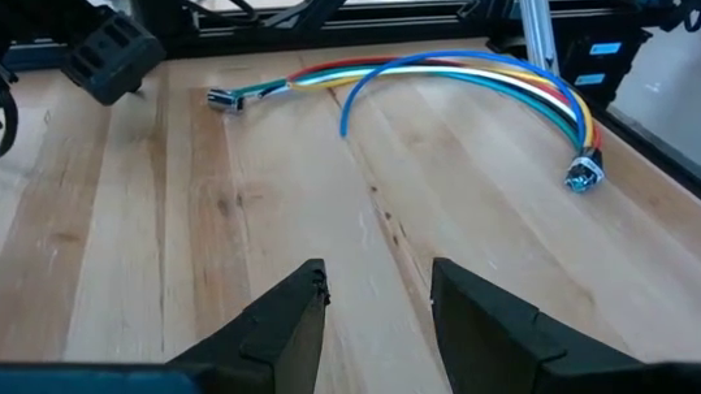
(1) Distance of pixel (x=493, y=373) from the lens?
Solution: about 7.1 centimeters
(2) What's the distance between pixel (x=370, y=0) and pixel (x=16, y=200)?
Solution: about 43.0 centimeters
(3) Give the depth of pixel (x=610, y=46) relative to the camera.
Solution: about 55.6 centimeters
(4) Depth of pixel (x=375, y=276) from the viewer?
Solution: about 23.3 centimeters
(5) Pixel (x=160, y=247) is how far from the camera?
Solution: about 23.8 centimeters
